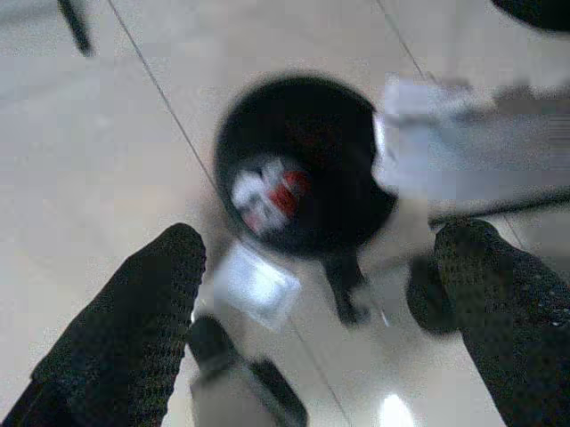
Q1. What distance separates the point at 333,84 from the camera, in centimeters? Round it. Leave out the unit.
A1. 47

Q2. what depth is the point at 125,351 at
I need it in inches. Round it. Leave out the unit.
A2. 2

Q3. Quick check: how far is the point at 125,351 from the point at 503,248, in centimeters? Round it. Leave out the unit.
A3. 8

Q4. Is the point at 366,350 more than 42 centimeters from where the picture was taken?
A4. Yep.

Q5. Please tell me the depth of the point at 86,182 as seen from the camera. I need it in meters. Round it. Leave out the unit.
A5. 0.61

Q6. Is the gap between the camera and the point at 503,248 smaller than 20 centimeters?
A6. Yep.

